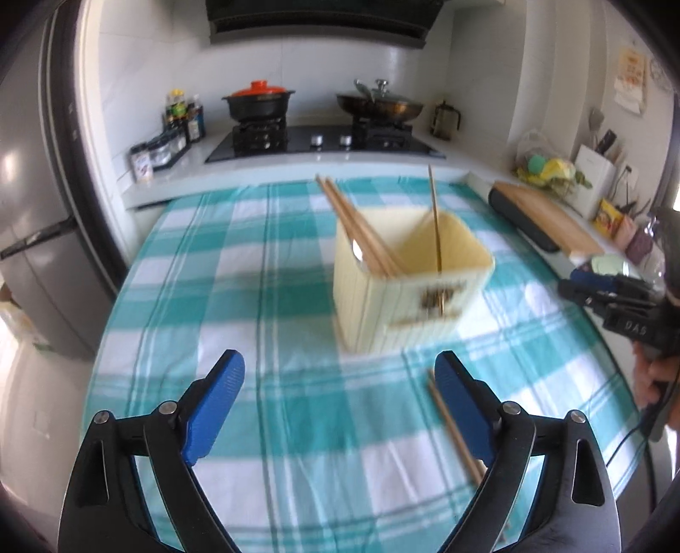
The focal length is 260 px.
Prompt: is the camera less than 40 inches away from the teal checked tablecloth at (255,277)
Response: Yes.

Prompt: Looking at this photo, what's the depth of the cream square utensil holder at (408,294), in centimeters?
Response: Approx. 23.5 centimeters.

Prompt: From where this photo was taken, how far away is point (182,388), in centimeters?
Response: Approx. 25.1 centimeters.

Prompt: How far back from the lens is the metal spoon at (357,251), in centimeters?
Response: Approx. 24.8 centimeters.

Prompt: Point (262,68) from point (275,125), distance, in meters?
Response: Approx. 0.379 meters.

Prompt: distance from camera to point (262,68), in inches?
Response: Approx. 31.2 inches.

